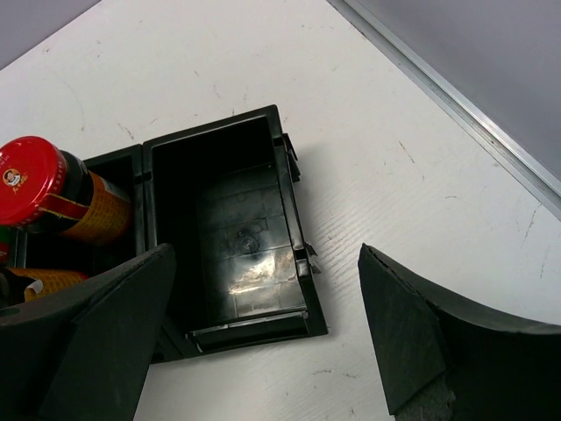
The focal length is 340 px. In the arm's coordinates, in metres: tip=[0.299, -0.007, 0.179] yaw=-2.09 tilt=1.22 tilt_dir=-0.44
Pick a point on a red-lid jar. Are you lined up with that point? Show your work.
Red-lid jar: pixel (49, 192)
Where the gripper would land, going straight down: (303, 282)
Error right in the image ≈ -0.158 m
Error up in the image ≈ 0.054 m
Image right, in the arm's axes = (cos(yaw), sin(yaw)) = (cos(-2.09), sin(-2.09)) = (-0.496, -0.868)
Image up, in the arm's axes = (-sin(yaw), cos(yaw)) = (0.868, -0.496)
Move = error right × image right + error up × image up = -0.158 × (-0.496, -0.868) + 0.054 × (0.868, -0.496) = (0.125, 0.110) m
Goal = tip + move = (0.299, -0.007) + (0.125, 0.110) = (0.424, 0.103) m
Distance to move = √(0.125² + 0.110²) = 0.167 m
Lined up (within 0.02 m)? 0.167 ≥ 0.02, so no
